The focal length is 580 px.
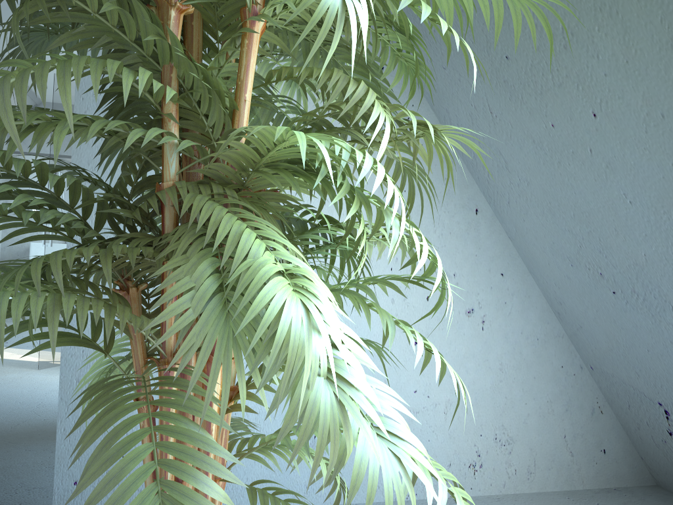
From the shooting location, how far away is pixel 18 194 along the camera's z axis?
775 mm

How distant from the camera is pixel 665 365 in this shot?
1818mm

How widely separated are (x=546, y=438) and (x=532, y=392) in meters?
0.19

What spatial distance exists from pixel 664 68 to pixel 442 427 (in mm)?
1394

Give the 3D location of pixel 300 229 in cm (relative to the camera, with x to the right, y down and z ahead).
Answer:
(-7, -4, 108)

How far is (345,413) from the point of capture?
1.87 feet

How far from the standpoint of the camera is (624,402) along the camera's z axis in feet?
7.14

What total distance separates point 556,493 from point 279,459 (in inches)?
42.3

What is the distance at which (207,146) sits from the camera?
0.86 m

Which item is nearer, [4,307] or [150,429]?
[4,307]

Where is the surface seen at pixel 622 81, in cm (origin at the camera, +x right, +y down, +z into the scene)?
(65, -38, 132)

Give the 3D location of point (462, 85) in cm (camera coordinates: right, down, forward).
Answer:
(40, -53, 186)

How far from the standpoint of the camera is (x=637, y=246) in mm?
1599

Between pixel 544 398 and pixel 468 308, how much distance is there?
47cm

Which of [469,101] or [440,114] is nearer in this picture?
[469,101]

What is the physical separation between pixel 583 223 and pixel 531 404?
806 millimetres

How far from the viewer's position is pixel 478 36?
5.41 feet

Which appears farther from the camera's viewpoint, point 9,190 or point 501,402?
point 501,402

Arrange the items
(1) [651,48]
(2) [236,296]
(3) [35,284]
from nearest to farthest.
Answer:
(2) [236,296] < (3) [35,284] < (1) [651,48]

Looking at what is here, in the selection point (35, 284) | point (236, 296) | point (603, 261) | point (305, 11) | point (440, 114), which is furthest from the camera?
point (440, 114)

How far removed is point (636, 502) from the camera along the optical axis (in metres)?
2.16

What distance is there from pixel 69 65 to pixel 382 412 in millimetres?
533

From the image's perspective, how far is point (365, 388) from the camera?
1.93 ft
